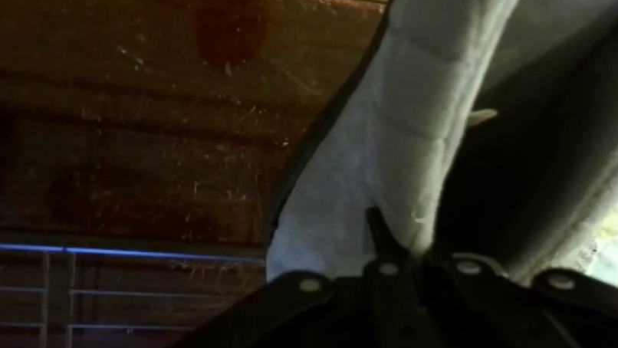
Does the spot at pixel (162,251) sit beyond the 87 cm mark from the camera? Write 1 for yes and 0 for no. 0
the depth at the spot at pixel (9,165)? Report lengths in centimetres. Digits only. 50.3
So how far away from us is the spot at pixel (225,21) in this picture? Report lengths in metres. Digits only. 0.493
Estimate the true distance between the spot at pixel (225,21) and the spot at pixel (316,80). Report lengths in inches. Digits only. 4.0
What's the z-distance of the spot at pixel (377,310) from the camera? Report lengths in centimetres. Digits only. 10.5
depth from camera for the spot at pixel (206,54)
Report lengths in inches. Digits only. 19.8
